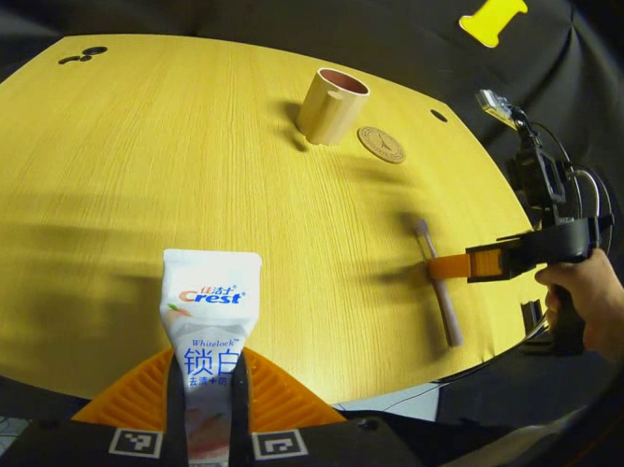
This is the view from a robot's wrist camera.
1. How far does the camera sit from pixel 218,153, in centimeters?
Roughly 33.2 cm.
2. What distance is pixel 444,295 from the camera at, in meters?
Roughly 0.348 m.
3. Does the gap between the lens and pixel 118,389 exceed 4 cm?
Yep.
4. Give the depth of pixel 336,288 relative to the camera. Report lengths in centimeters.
Roughly 29.8 cm.
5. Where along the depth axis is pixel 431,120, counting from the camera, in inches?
Roughly 27.0 in.
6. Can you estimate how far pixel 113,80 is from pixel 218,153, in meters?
Roughly 0.258 m.
